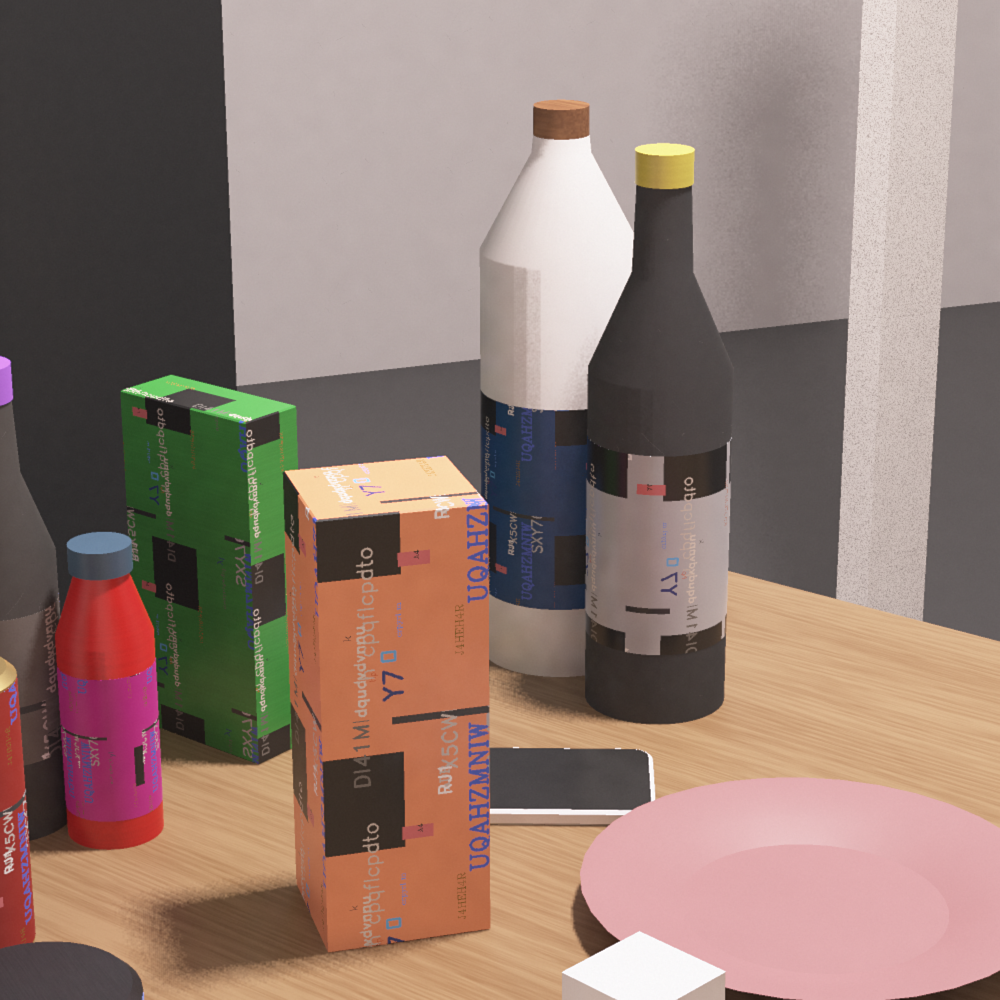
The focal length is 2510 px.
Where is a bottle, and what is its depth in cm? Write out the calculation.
Position in the image: (658, 473)
Opposite edges: (651, 724), (667, 144)
Apparent span = √((667 − 651)² + (724 − 144)²) = 580 px
Actual span ≈ 30.6 cm
Depth = focal length × actual span ÷ apparent span = 2510 × 30.6 ÷ 580 = 132.4 cm
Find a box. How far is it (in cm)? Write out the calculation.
Position in the image: (213, 557)
Opposite edges: (207, 384), (219, 749)
Apparent span = √((219 − 207)² + (749 − 384)²) = 365 px
Actual span ≈ 19.0 cm
Depth = focal length × actual span ÷ apparent span = 2510 × 19.0 ÷ 365 = 130.7 cm
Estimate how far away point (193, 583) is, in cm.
128.0
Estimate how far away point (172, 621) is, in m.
1.298
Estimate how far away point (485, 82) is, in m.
4.268
